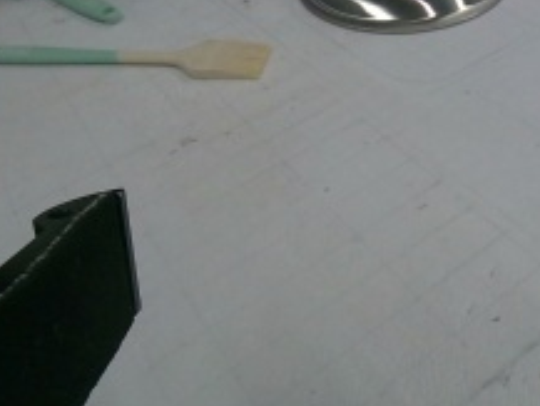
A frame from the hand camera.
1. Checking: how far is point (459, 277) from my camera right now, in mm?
That's 203mm.
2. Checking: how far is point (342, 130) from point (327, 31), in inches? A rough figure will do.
Close to 4in.
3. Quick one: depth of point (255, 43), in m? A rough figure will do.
0.34m.
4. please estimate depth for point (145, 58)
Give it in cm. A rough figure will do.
Roughly 34cm from the viewpoint.
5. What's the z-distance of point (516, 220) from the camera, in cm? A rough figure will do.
21cm.
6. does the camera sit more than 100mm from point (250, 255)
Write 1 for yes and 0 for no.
1
